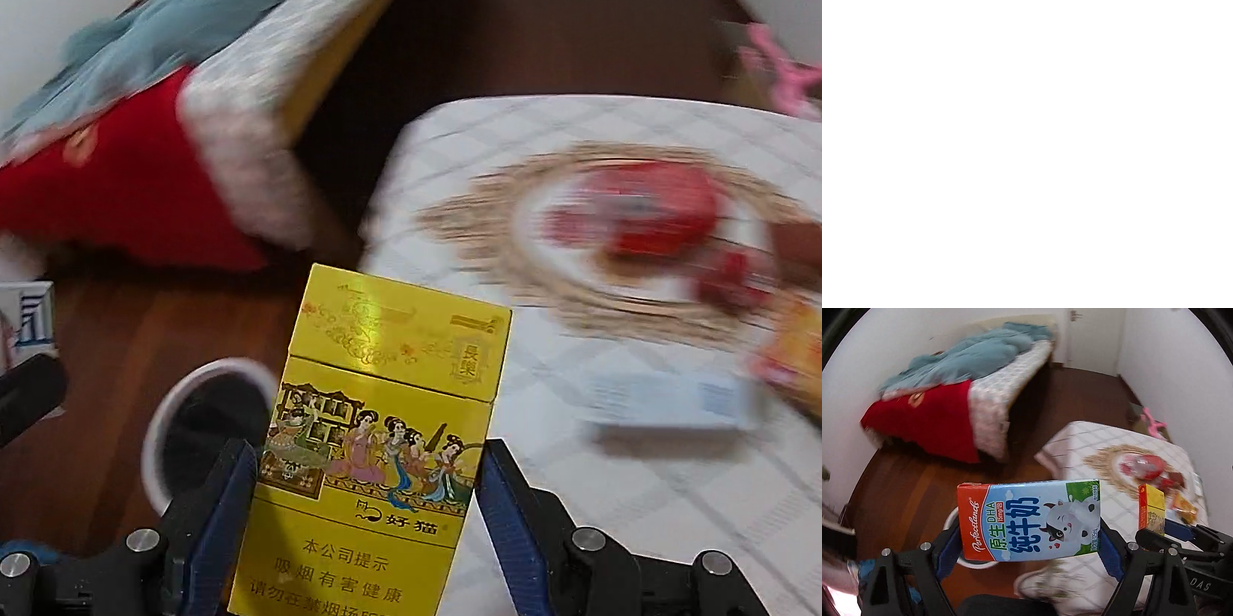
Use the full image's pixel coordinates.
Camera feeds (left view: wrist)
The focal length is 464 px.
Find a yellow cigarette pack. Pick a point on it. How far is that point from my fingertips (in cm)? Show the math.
Where the fingertips would meet: at (368, 458), depth ~ 12.9 cm
Yellow cigarette pack: at (368, 459), depth ~ 10.7 cm
Forward = object depth - fingertip depth = 10.7 - 12.9 = -2.2 cm
Right of the fingertips ~ 0.0 cm
Down from the fingertips ~ -0.6 cm
Straight-line distance = sqrt(forward**2 + right**2 + down**2) = sqrt((-2.2)**2 + 0.0**2 + (-0.6)**2) = 2.3 cm
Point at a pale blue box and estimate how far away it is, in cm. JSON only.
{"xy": [668, 403], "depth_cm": 22.8}
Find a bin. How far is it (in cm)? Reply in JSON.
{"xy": [211, 414], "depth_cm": 70.8}
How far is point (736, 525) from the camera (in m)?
0.199
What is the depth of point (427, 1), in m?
1.605
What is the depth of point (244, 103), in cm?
65.4
